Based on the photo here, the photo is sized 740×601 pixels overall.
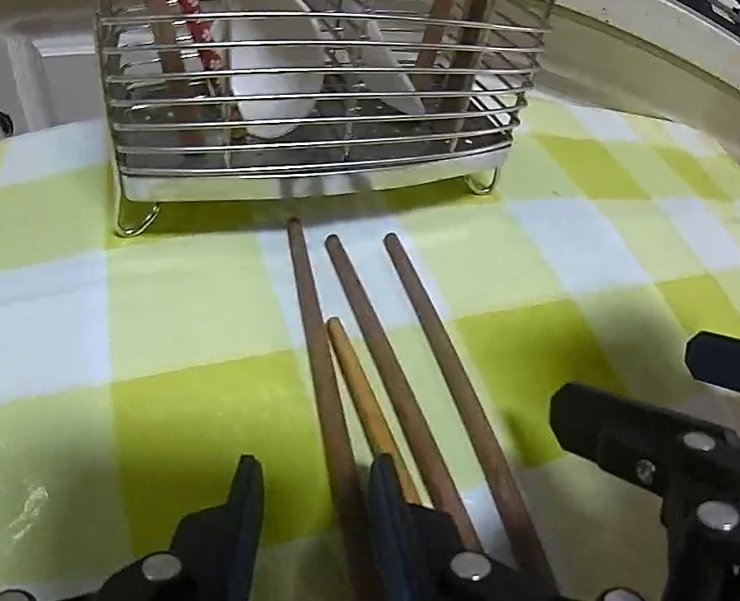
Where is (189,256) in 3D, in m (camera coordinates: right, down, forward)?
(-0.064, -0.016, 0.173)

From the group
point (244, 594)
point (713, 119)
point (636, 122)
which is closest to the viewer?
point (244, 594)

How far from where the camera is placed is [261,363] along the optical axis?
0.493 ft

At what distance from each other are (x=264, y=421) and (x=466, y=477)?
6.0cm

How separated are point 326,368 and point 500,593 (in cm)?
9.4

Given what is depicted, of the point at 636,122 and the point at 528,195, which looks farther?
the point at 636,122

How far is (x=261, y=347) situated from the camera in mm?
154

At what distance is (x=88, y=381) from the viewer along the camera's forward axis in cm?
13.5

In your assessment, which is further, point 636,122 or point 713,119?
point 713,119

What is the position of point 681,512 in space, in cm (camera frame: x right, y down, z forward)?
(6.1, 3.8, 7.8)

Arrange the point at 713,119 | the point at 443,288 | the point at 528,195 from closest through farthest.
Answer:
the point at 443,288 → the point at 528,195 → the point at 713,119

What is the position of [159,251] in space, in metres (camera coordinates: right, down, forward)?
(-0.075, -0.019, 0.172)

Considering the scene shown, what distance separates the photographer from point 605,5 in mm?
304

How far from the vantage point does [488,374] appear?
163mm

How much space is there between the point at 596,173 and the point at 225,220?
206 millimetres

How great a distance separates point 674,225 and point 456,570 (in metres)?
0.257

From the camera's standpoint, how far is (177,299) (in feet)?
0.525

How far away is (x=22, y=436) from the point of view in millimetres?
119

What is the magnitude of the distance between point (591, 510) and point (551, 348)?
61mm

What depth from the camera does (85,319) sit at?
14.9cm

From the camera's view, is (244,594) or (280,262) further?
(280,262)

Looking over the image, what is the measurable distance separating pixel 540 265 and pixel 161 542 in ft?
0.566

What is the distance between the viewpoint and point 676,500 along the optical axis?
0.272ft
